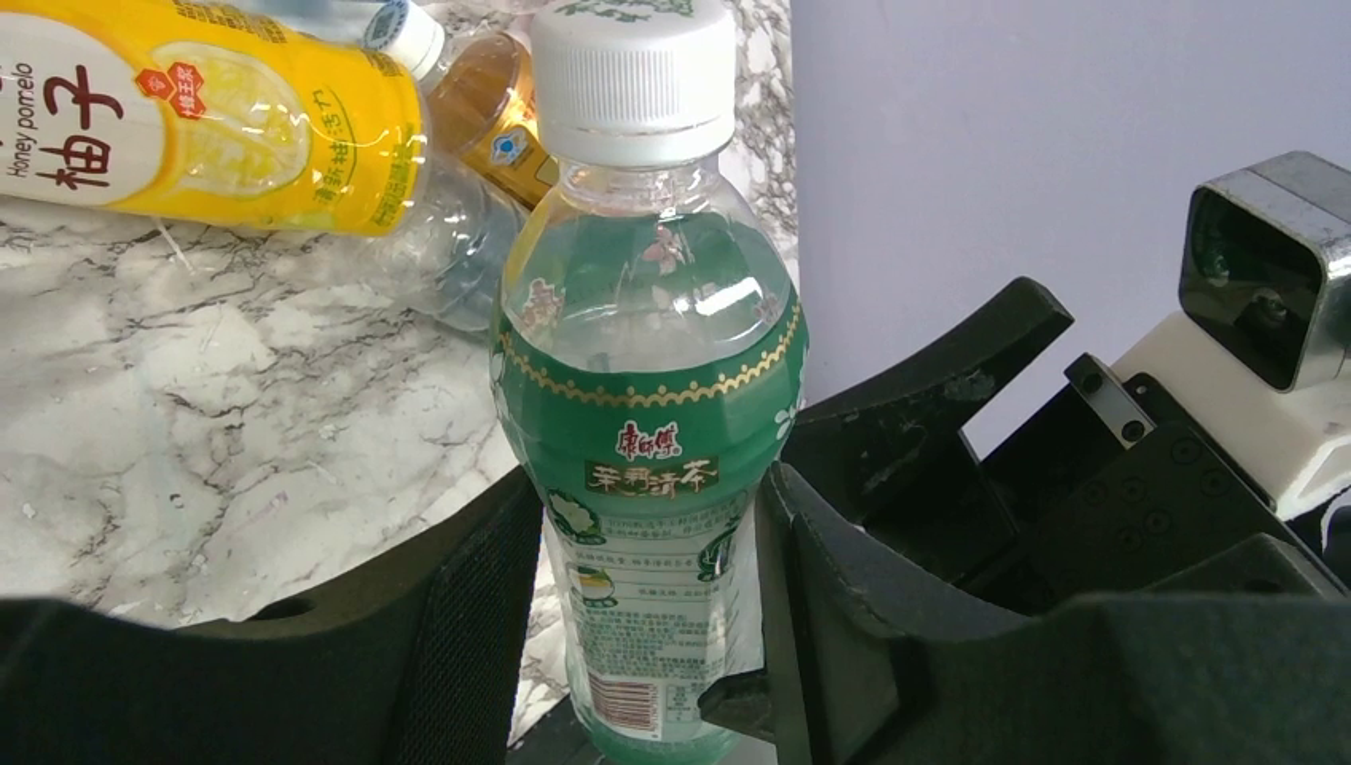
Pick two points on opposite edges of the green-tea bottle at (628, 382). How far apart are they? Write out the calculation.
Actual size ≈ 5.4 cm
Edge pixels: (493, 382), (800, 382)
Apparent size = 800 − 493 = 307 px
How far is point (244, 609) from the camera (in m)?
0.272
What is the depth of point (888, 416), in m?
0.209
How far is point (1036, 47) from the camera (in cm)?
60.7
